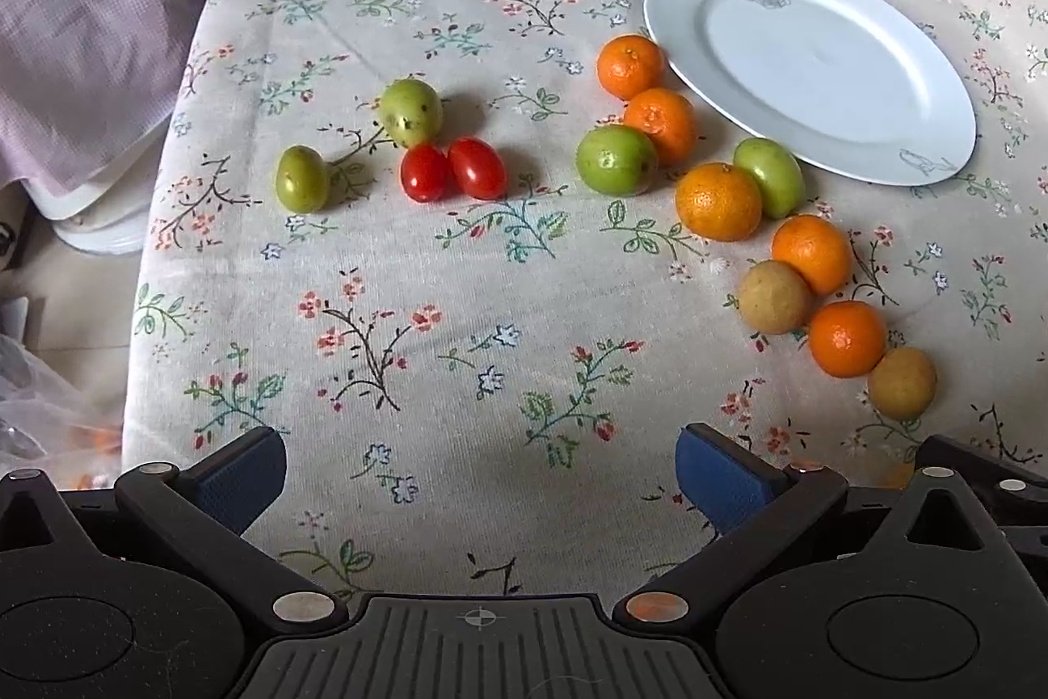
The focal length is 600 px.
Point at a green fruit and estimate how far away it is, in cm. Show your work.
Location: (612, 156)
Edge pixels: (575, 160), (657, 160)
Size in pixels = 657 - 575 = 82 px
Actual size ≈ 3.2 cm
Depth = focal length × actual size / size in pixels = 600 × 3.2 / 82 = 23.4 cm
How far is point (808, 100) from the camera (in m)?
0.266
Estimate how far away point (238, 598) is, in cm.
6.1
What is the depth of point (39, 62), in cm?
41.9
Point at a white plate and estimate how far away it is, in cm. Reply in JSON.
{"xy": [797, 53], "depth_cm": 28.6}
